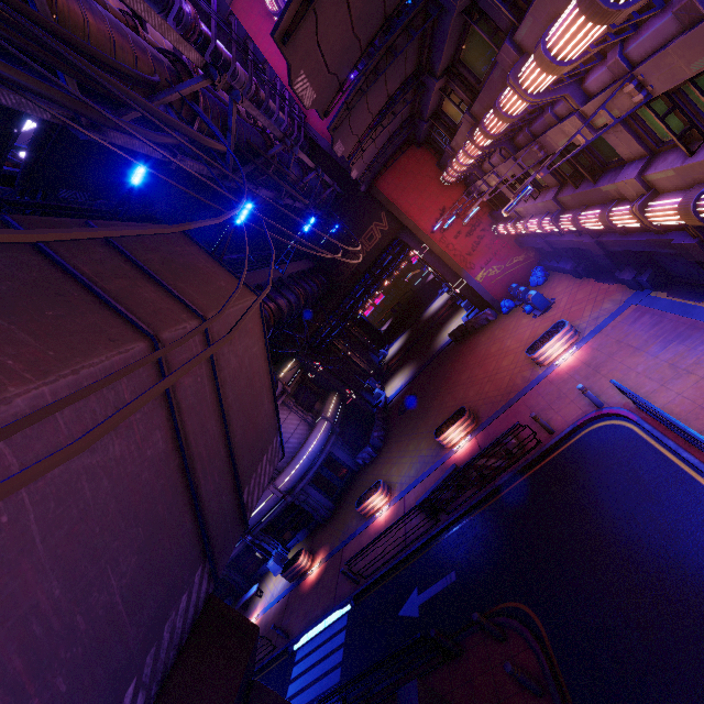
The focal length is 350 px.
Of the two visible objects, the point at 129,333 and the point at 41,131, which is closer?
the point at 129,333

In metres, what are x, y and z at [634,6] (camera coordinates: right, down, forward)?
(4.33, -5.31, 5.40)

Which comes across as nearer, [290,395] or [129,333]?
[129,333]

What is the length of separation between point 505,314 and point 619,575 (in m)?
17.8

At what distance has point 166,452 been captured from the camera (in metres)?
5.45

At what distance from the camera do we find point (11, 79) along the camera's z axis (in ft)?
8.77

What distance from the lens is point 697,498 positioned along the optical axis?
27.0ft

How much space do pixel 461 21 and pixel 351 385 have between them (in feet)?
86.6

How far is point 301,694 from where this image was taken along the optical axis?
14.6 m

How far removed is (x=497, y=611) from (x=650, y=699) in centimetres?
400

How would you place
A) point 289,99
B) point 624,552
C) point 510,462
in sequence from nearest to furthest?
point 624,552 → point 510,462 → point 289,99

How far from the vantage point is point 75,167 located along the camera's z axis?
12.2 m

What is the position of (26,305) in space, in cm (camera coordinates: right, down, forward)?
(-386, -56, 418)

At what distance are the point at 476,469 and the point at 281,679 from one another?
542 inches

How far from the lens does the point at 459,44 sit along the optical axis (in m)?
11.3

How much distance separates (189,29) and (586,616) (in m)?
18.9

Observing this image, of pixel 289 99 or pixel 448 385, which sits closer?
pixel 289 99

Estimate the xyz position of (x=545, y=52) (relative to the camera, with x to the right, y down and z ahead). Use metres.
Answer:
(3.91, -6.07, 7.12)

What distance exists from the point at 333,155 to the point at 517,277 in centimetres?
1486

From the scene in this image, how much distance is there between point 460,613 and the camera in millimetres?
11234

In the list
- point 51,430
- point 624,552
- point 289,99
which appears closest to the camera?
point 51,430

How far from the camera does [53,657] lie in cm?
359

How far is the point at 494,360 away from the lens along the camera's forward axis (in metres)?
20.8
